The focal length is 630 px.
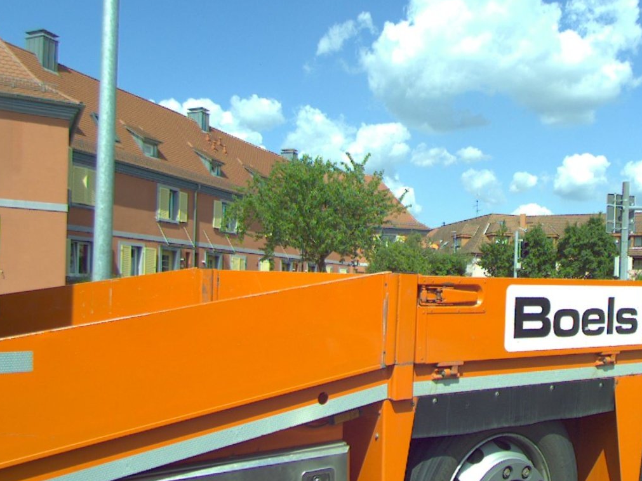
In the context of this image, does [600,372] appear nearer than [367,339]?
No

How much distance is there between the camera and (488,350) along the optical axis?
90.8 inches

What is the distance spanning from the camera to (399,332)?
84.1 inches

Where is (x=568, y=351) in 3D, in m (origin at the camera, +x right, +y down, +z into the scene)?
(1.05, 0.45, 2.53)

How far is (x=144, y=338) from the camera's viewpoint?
333 centimetres

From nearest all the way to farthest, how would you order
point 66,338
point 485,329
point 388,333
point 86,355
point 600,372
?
point 388,333, point 485,329, point 600,372, point 86,355, point 66,338

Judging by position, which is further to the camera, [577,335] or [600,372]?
[600,372]

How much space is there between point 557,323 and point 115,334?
2507mm

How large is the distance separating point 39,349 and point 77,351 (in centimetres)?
43

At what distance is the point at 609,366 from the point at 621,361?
0.08 metres

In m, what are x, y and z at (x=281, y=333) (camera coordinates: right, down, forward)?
(-0.12, 0.28, 1.91)

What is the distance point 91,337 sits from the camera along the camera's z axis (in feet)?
12.2

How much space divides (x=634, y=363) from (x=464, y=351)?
1.07m

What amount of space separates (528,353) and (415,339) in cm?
57

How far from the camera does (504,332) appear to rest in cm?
232

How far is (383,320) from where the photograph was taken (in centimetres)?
212

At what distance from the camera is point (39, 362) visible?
120 inches

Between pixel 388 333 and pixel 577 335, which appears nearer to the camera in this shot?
pixel 388 333

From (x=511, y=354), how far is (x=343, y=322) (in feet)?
2.53

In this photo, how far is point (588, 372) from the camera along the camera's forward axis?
2687mm

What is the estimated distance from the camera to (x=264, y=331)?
187 centimetres

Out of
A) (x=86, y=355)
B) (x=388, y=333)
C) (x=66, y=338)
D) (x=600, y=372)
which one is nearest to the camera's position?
(x=388, y=333)

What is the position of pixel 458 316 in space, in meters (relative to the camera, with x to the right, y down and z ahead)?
(0.50, 0.27, 2.23)
